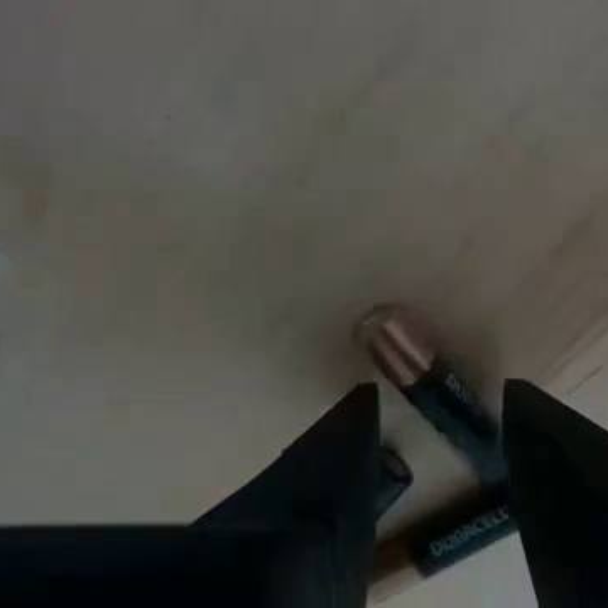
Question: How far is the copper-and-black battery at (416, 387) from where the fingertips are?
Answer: 0.007 m.

